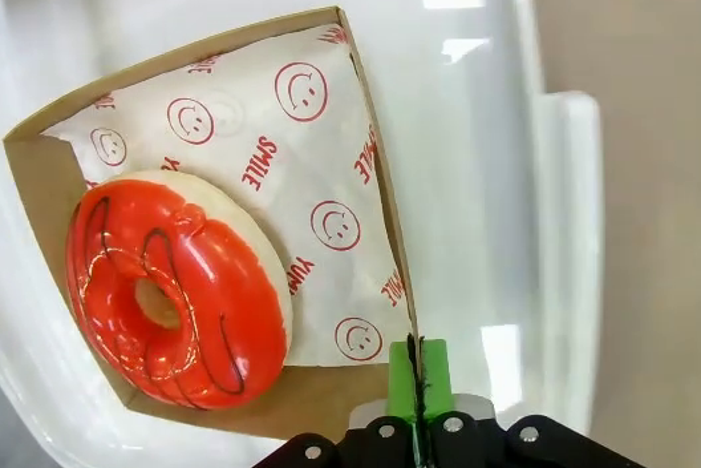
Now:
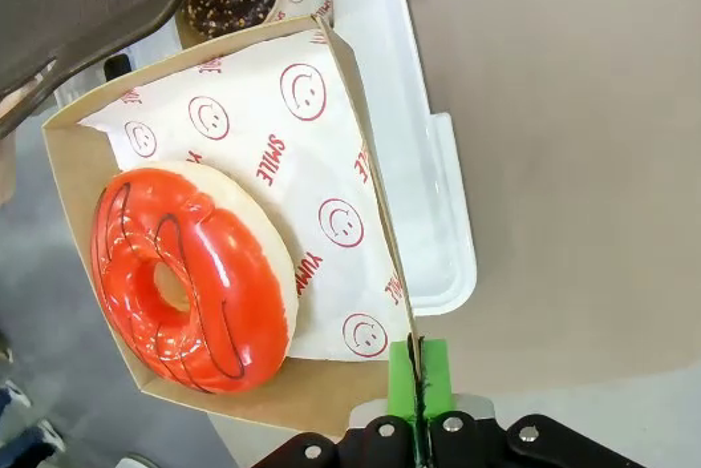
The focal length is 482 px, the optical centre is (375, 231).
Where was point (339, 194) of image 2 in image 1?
moved
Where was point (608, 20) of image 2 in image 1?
out of view
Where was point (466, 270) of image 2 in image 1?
hidden
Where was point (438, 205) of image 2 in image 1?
[520, 306]
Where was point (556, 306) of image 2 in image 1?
[683, 441]
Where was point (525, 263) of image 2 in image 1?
[654, 390]
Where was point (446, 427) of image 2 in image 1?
on the gripper
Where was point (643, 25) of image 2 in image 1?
out of view
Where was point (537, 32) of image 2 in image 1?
out of view
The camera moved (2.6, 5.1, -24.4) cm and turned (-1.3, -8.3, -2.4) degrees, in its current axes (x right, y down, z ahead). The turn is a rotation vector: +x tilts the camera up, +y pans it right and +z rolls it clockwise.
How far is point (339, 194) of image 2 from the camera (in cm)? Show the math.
Same point in image 1: it moved, so can't triangulate
Depth by eye ≈ 16.0 cm
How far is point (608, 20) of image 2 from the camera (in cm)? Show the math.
Same point in image 1: out of view, so can't triangulate
Depth by eye ≈ 32.2 cm
